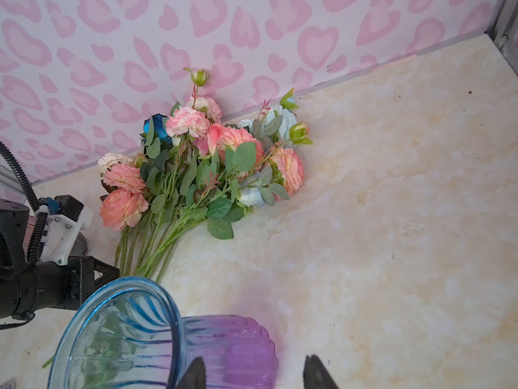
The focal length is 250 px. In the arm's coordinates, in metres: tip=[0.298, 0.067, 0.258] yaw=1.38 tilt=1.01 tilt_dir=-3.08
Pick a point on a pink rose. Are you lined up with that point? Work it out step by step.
Pink rose: pixel (124, 207)
Spot straight below the gripper: (326, 370)
Error right in the picture ≈ -0.295 m
Error up in the picture ≈ 0.232 m
Picture right, in the arm's axes = (cos(yaw), sin(yaw)) = (cos(1.38), sin(1.38)) = (0.190, 0.982)
Picture up, in the arm's axes = (-sin(yaw), cos(yaw)) = (-0.982, 0.190)
Move = error right × picture right + error up × picture up = -0.295 × (0.190, 0.982) + 0.232 × (-0.982, 0.190) = (-0.284, -0.246) m
Goal = tip + move = (0.298, 0.067) + (-0.284, -0.246) = (0.014, -0.179) m
Length of the move = √((-0.284)² + (-0.246)²) = 0.376 m
Lined up (within 0.02 m)? 0.376 ≥ 0.02, so no
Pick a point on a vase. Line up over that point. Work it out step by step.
Vase: pixel (128, 346)
Spot straight below the gripper: (326, 370)
Error right in the picture ≈ -0.124 m
Error up in the picture ≈ 0.016 m
Picture right, in the arm's axes = (cos(yaw), sin(yaw)) = (cos(1.38), sin(1.38)) = (0.190, 0.982)
Picture up, in the arm's axes = (-sin(yaw), cos(yaw)) = (-0.982, 0.190)
Move = error right × picture right + error up × picture up = -0.124 × (0.190, 0.982) + 0.016 × (-0.982, 0.190) = (-0.039, -0.119) m
Goal = tip + move = (0.298, 0.067) + (-0.039, -0.119) = (0.259, -0.052) m
Length of the move = √((-0.039)² + (-0.119)²) = 0.125 m
Already lined up (within 0.02 m)? 0.125 ≥ 0.02, so no
